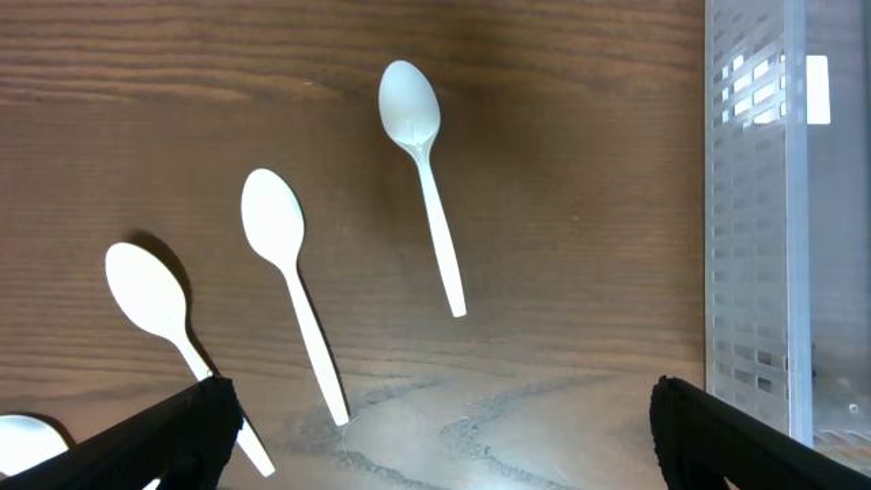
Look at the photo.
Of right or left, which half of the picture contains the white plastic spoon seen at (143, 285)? left
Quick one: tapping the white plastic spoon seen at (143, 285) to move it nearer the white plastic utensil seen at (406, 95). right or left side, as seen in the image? left
